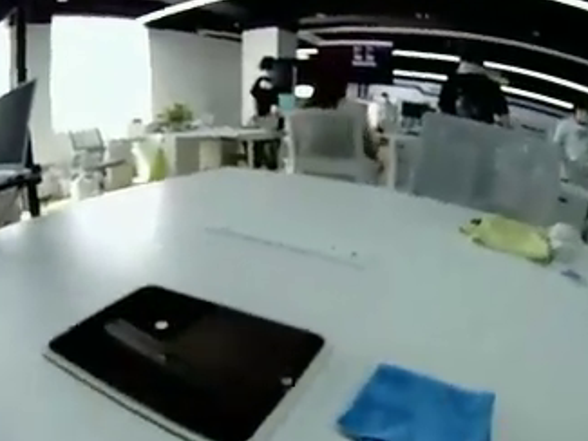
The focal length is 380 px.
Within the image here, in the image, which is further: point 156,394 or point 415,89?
point 415,89

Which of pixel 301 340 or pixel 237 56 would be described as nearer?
pixel 301 340

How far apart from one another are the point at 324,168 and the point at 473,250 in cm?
169.5

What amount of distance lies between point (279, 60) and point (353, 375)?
4.501 m

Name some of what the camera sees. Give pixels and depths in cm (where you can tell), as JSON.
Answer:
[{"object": "blue cleaning cloth", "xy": [422, 422], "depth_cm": 22.8}, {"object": "mirror", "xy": [185, 364]}]

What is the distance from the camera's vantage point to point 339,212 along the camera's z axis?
0.818m

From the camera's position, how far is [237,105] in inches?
279.24

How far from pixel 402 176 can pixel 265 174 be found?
96.3 cm

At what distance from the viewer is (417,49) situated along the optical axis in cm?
583.9

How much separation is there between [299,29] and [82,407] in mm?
7467

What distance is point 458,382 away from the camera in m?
0.291

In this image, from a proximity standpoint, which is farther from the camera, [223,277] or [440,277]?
[440,277]

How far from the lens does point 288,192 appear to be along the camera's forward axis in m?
1.001

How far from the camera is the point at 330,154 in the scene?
233.3 centimetres

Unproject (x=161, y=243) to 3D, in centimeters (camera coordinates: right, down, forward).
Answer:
(-21.2, 3.2, 59.3)

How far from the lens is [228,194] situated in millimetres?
952

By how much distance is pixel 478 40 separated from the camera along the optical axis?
16.322 ft

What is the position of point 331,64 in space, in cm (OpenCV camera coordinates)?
(33.5, -130.1, 296.5)
